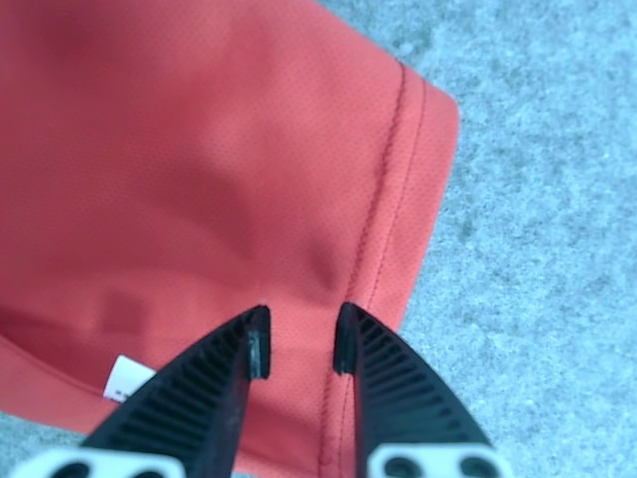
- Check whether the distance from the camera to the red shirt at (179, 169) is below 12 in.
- yes
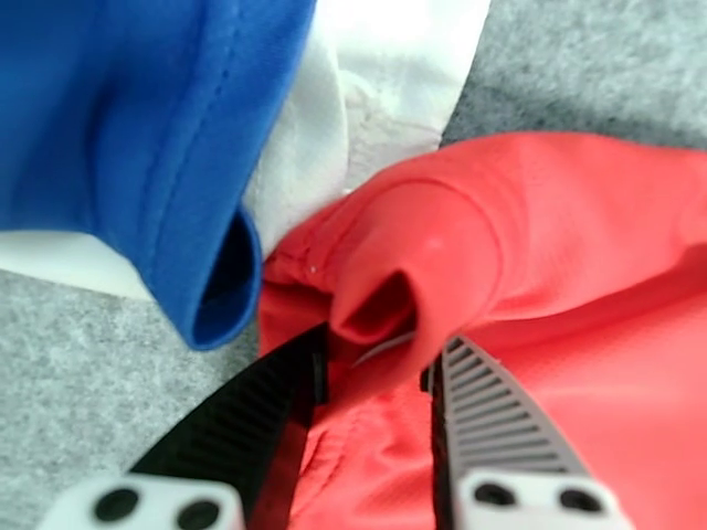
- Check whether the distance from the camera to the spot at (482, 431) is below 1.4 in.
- no
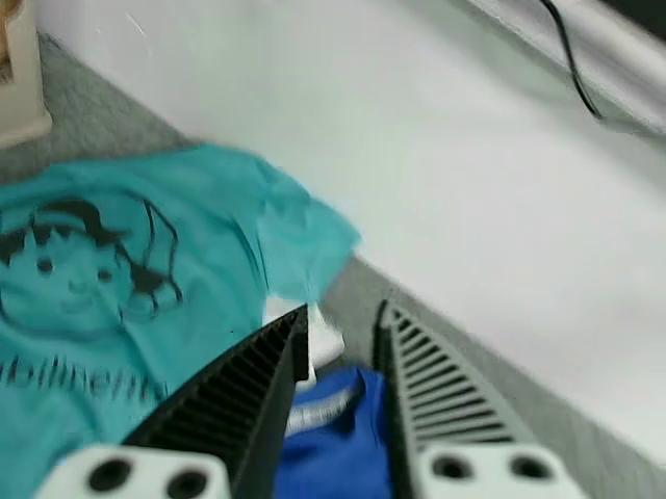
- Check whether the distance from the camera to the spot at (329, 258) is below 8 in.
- no
